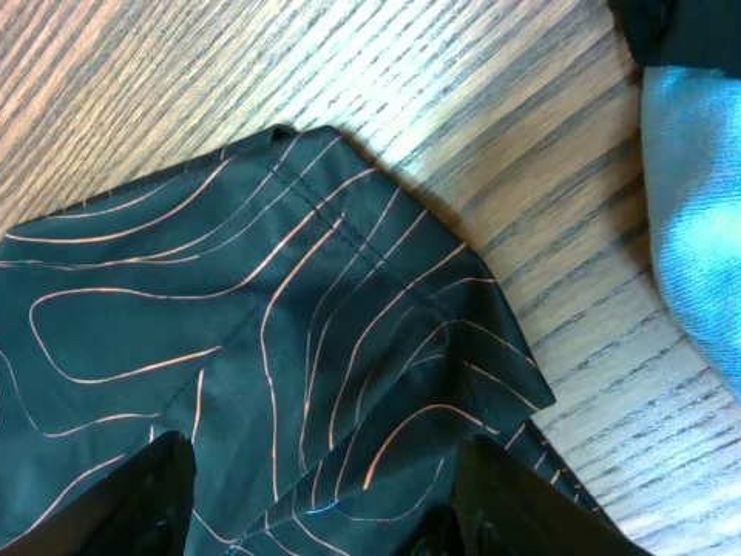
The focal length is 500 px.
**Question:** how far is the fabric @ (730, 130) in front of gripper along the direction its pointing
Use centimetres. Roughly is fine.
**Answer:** 3 cm

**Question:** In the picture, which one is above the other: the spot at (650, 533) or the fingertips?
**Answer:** the fingertips

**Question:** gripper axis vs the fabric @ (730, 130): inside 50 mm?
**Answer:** no

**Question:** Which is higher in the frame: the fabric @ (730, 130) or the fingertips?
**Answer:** the fabric @ (730, 130)

